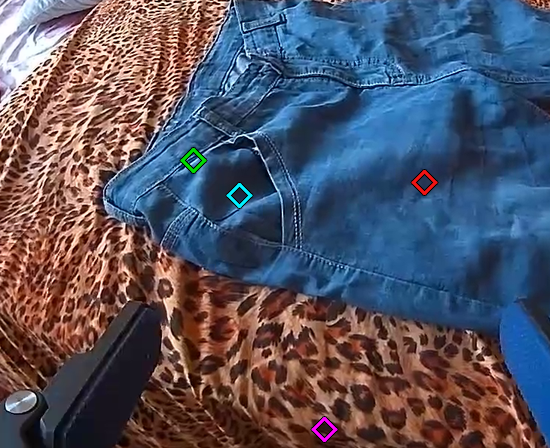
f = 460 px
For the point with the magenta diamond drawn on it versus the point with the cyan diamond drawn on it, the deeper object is the point with the cyan diamond drawn on it.
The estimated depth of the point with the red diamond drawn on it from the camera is 399 mm.
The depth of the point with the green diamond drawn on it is 428 mm.
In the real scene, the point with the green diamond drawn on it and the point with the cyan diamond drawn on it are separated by 63 mm, point to point.
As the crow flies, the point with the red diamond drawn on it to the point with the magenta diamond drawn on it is 228 mm.
